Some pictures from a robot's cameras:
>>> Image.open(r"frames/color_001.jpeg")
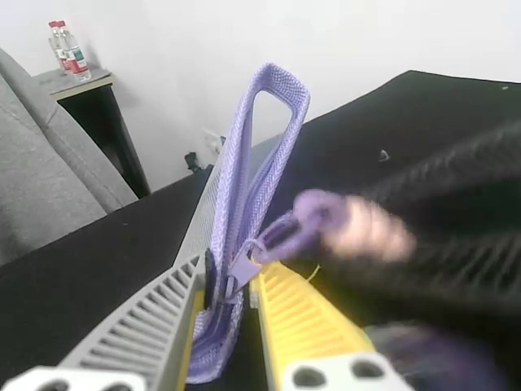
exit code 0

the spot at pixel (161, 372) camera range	3.1 in.
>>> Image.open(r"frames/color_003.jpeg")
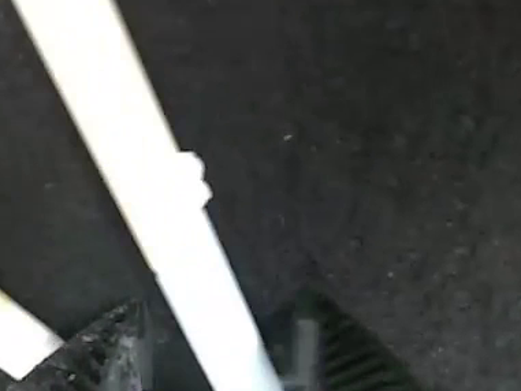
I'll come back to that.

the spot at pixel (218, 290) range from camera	4.7 in.
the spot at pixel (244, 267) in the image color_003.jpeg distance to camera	4.7 in.
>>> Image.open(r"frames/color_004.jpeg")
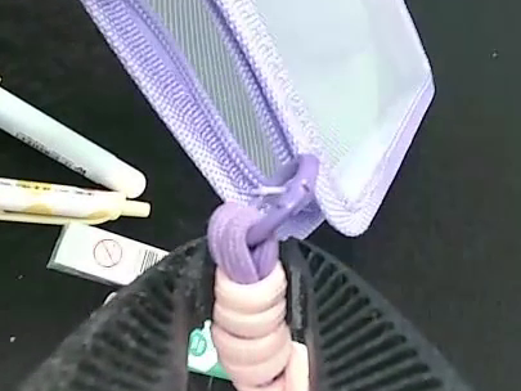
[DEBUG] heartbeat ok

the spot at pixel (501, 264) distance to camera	11.8 in.
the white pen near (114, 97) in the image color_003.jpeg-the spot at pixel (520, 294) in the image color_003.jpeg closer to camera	The white pen near (114, 97) in the image color_003.jpeg.
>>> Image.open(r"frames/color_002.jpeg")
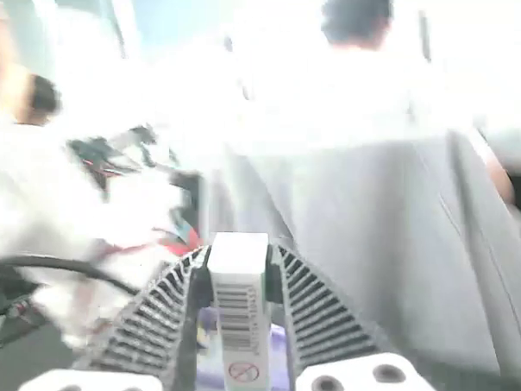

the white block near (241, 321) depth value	5.1 in.
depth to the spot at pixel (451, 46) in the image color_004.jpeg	12.6 in.
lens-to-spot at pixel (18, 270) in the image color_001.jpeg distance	16.6 in.
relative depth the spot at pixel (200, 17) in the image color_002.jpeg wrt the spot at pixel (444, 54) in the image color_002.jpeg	30.0 in.
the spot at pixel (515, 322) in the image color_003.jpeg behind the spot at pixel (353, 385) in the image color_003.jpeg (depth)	1.3 in.
